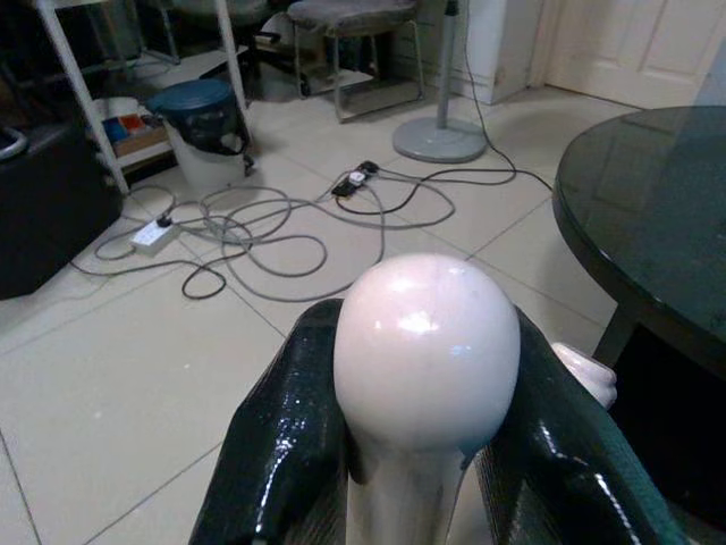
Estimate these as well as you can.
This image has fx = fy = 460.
How far into the scene is the spot at <68, 298>, counting from the camera in centimetres? Answer: 119.6 cm.
I want to know how far the spot at <86, 461> is from the spot at <475, 451>. In centimetres, please. Answer: 101.7 cm.
Does the spot at <475, 451> lie farther from the camera than the spot at <86, 461>? Answer: No.
Straight-line distance, the spot at <77, 503> to the spot at <483, 358> in centimetres? Answer: 99.6 cm.
in the picture how much farther away the spot at <77, 503> is than the spot at <463, 345>
In centimetres, please. Answer: 75.1 cm.
What distance is there between the spot at <238, 268> and the spot at <68, 298> in centimetres? Answer: 43.7 cm.
Tell me the distance between the camera and the spot at <483, 358>. In centimetres, please. Answer: 6.1 cm.
Camera distance of the spot at <238, 268> in centimetres? Answer: 126.4 cm.
